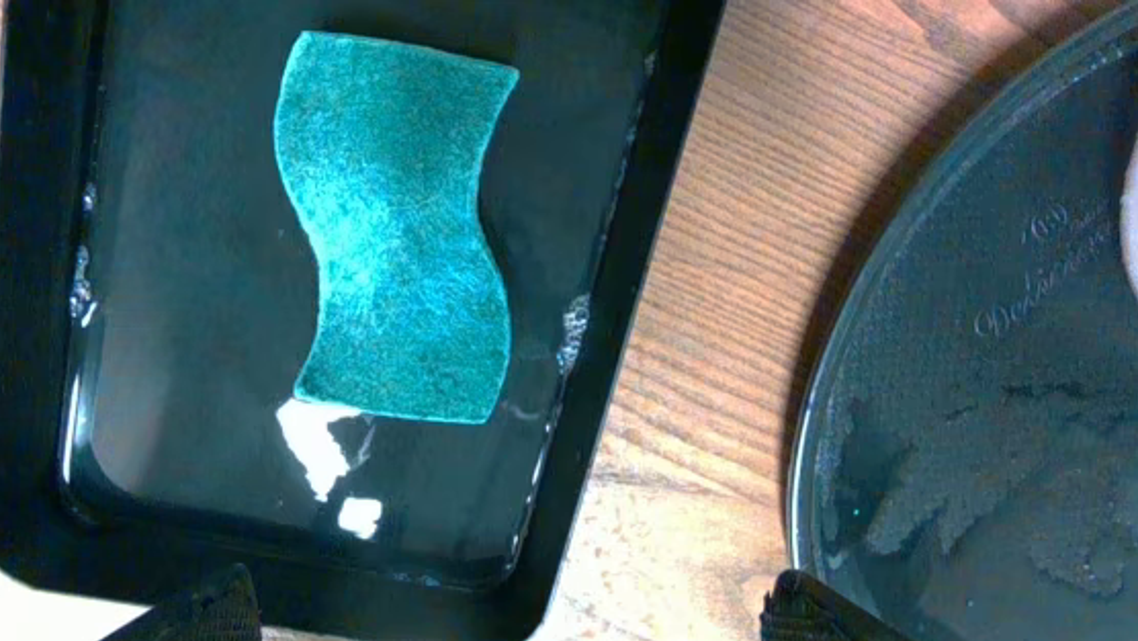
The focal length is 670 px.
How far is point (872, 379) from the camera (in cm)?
25.9
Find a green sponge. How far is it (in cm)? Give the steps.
Location: (391, 105)
Edges: (388, 415), (397, 44)
Size in pixels = sqrt((397 - 388)^2 + (415 - 44)^2) = 371 px
Real size ≈ 12.0 cm
Distance from the camera = focal length * real size / size in pixels = 670 * 12.0 / 371 = 21.7 cm
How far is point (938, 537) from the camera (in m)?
0.281
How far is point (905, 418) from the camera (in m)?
0.265
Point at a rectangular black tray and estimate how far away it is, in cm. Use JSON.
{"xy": [82, 535], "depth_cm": 23.7}
